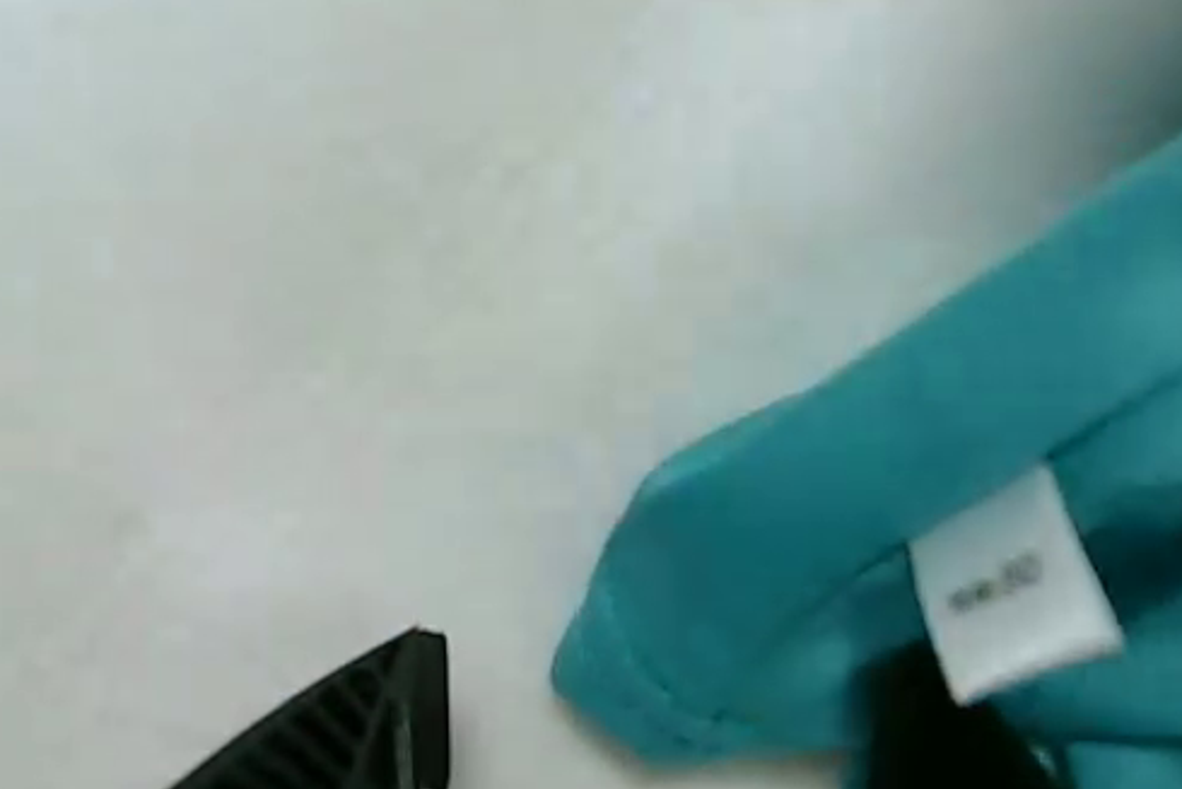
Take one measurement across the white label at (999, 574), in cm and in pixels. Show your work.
True span ≈ 1.7 cm
Endpoints: (972, 507), (1040, 672)
Span in pixels = √((1040 - 972)² + (672 - 507)²) = 178 px
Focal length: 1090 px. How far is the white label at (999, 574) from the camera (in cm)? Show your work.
Depth = focal length · true span / span in pixels = 1090 · 1.7 / 178 = 10.4 cm
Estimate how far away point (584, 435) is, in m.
0.136
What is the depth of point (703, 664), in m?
0.123
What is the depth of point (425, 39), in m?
0.128
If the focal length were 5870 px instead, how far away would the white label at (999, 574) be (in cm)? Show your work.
Depth = focal length · true span / span in pixels = 5870 · 1.7 / 178 = 56.1 cm
